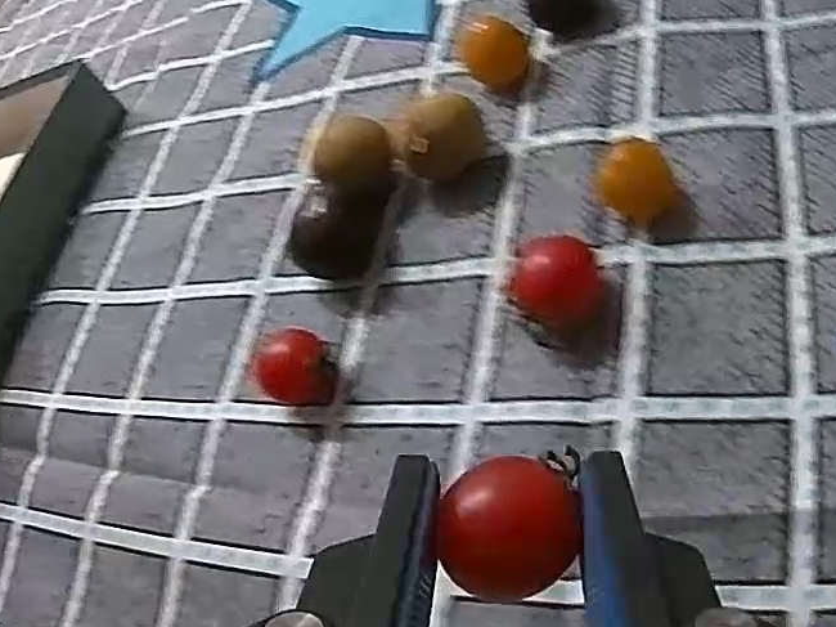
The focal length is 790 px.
Is the width of the red tomato at x=554, y=282 shorter than 1 cm?
No.
To get the red tomato at x=554, y=282 to the red fruit at x=511, y=515, which way does it have to go in the frame: down or up?
Down.
To be at the red fruit at x=511, y=515, must the red tomato at x=554, y=282 go farther from the camera or closer to it?
Closer.
